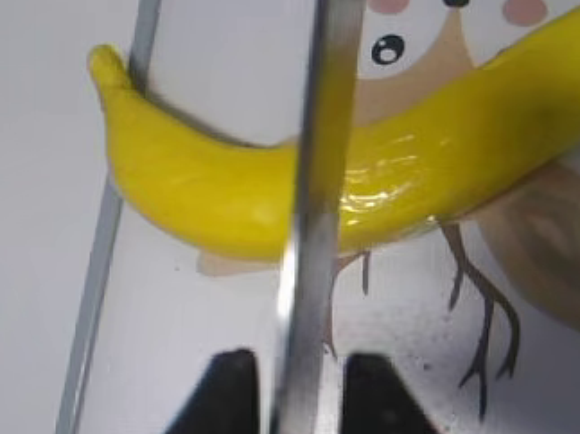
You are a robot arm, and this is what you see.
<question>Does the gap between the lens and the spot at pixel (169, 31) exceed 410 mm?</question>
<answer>no</answer>
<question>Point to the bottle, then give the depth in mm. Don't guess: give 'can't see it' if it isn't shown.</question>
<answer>can't see it</answer>
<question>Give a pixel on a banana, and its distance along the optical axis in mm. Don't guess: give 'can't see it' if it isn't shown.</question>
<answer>(480, 124), 242 mm</answer>
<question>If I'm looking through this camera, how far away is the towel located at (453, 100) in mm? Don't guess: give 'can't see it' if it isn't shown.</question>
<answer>can't see it</answer>
